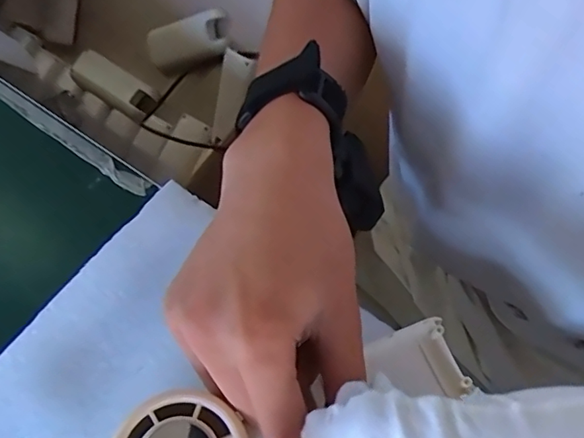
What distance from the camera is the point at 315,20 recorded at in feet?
1.113

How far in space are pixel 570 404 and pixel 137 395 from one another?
201 mm

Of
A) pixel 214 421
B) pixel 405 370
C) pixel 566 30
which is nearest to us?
pixel 566 30

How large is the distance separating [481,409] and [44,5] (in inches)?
26.66

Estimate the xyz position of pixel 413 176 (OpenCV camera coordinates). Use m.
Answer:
(0.083, -0.028, 0.357)

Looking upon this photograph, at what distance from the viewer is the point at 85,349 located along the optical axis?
0.918 ft

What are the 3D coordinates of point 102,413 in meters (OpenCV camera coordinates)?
(-0.095, 0.097, 0.262)

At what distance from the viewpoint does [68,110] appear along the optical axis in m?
0.605

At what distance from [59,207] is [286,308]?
0.282 metres

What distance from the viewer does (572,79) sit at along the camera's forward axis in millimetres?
201

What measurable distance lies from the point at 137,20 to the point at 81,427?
59.1 centimetres

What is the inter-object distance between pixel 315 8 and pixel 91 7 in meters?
0.404

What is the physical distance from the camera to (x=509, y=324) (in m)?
0.409

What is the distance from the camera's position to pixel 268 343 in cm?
18.9

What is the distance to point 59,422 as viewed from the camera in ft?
0.861

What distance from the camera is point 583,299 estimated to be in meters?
0.277

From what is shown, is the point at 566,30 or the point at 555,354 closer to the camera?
the point at 566,30

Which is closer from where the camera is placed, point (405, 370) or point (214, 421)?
point (214, 421)

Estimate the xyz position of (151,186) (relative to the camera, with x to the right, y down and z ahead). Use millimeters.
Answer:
(-91, -21, 350)

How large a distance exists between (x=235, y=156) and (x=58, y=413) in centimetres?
15.6

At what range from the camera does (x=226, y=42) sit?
51.5 centimetres

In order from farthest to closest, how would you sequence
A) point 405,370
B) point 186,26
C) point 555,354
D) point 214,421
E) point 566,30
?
point 186,26
point 555,354
point 405,370
point 214,421
point 566,30

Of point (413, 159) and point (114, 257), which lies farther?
point (413, 159)
